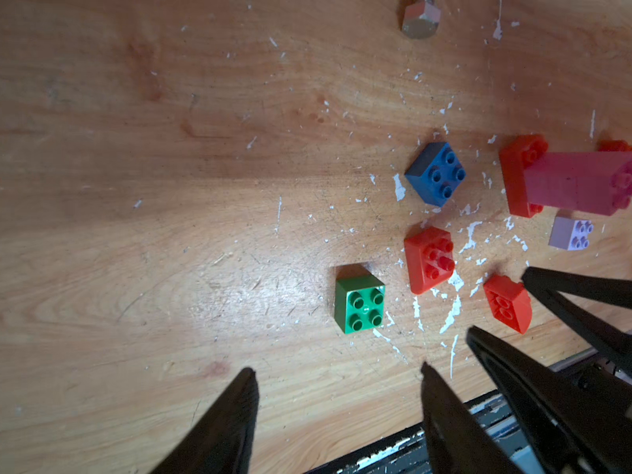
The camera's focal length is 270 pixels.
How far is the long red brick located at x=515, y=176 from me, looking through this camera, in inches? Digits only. 8.8
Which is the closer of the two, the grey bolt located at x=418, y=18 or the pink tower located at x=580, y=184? grey bolt
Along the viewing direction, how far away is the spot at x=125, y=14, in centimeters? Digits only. 12.5
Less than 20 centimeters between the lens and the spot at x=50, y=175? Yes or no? yes
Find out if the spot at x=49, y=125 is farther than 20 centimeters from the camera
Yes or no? no
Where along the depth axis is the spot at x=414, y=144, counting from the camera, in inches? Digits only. 7.6
